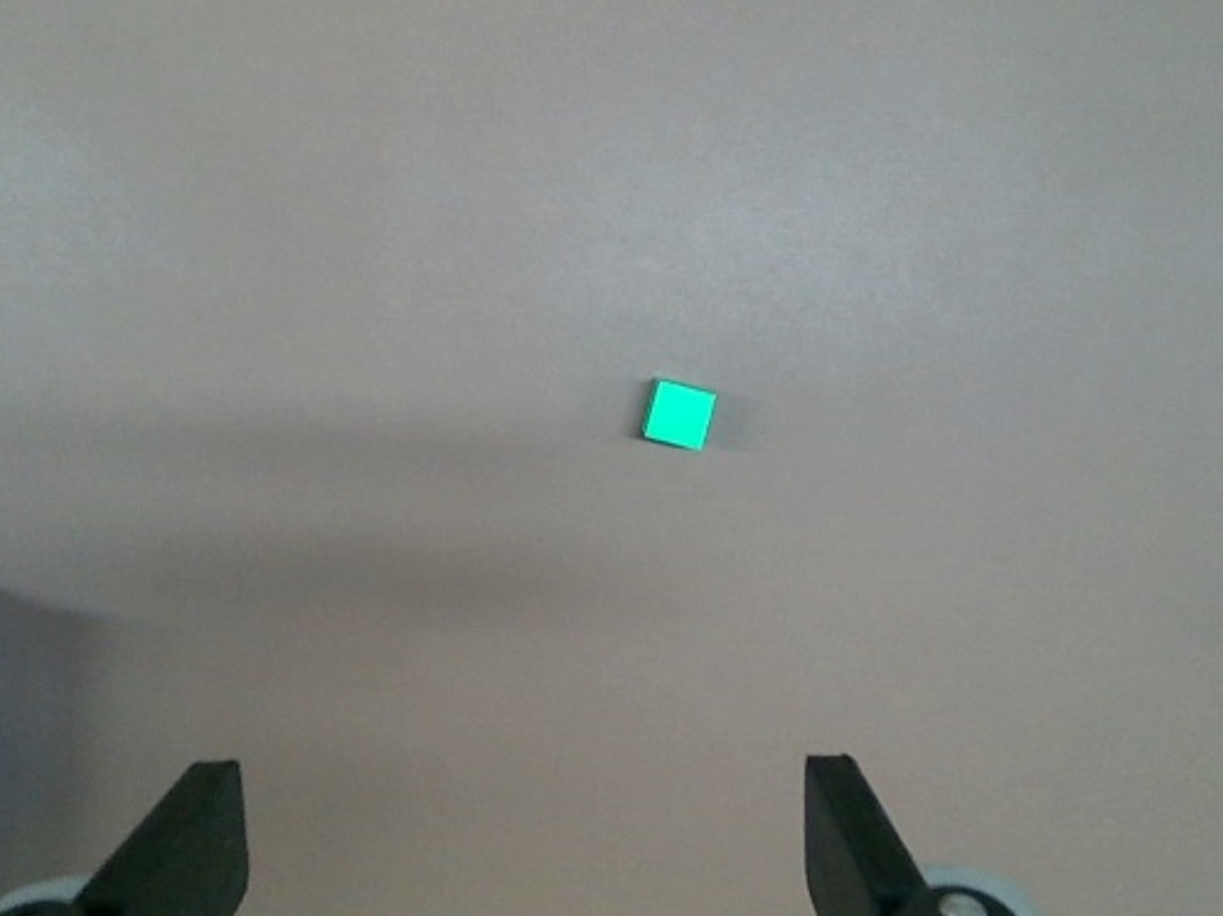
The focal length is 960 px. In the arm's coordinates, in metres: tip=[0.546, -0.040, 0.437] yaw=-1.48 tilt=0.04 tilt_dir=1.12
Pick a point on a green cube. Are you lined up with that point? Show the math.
Green cube: at (677, 414)
Going straight down, the gripper lands at: (588, 449)
Offset right in the picture ≈ 0.055 m
Offset up in the picture ≈ 0.024 m
Picture right, in the arm's axes = (cos(yaw), sin(yaw)) = (cos(-1.48), sin(-1.48)) = (0.091, -0.996)
Picture up, in the arm's axes = (-sin(yaw), cos(yaw)) = (0.996, 0.091)
Move = offset right · picture right + offset up · picture up = 0.055 · (0.091, -0.996) + 0.024 · (0.996, 0.091) = (0.029, -0.053) m
Goal = tip + move = (0.546, -0.040) + (0.029, -0.053) = (0.575, -0.093) m
Distance to move = √(0.029² + (-0.053)²) = 0.060 m
Lined up (within 0.02 m)? 0.060 ≥ 0.02, so no
